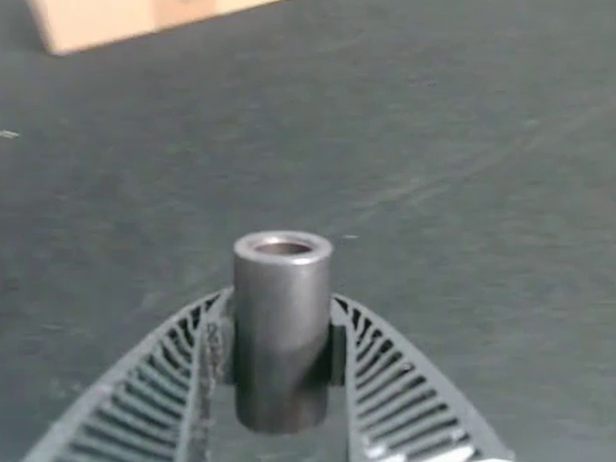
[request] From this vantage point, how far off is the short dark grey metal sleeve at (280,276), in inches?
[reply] 4.5
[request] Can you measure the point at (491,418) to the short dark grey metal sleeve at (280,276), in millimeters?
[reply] 147
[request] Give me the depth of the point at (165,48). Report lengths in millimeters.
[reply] 371
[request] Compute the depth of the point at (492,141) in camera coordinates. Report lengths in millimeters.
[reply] 322
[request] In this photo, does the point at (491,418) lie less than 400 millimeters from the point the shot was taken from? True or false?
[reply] true
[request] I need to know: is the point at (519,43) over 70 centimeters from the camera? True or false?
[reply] false
